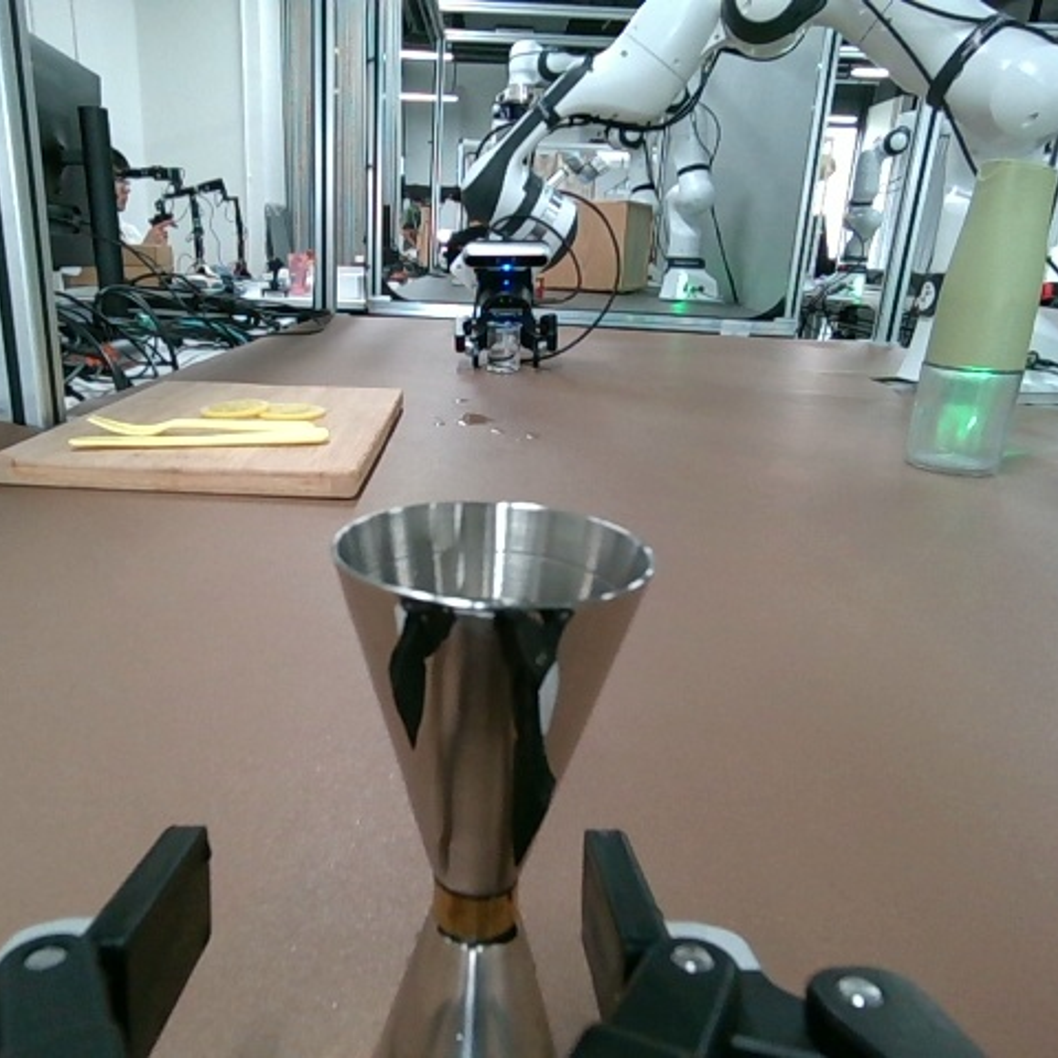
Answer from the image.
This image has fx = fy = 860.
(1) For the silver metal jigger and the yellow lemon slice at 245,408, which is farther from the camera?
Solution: yellow lemon slice
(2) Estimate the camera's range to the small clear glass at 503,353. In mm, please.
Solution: 1165
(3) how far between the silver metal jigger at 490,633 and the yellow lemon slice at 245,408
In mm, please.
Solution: 621
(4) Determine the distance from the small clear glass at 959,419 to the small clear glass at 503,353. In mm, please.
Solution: 615
